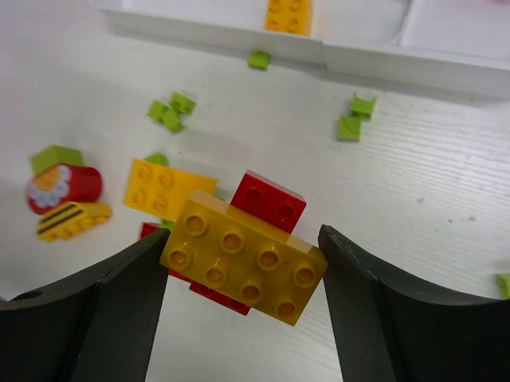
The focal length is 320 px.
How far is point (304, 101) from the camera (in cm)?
24.7
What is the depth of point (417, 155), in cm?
22.0
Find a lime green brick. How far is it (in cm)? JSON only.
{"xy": [185, 105], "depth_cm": 26.4}
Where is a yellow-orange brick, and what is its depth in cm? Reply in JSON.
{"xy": [289, 16], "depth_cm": 22.8}
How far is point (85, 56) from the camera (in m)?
0.318
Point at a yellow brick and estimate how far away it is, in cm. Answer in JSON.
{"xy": [221, 247], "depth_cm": 12.1}
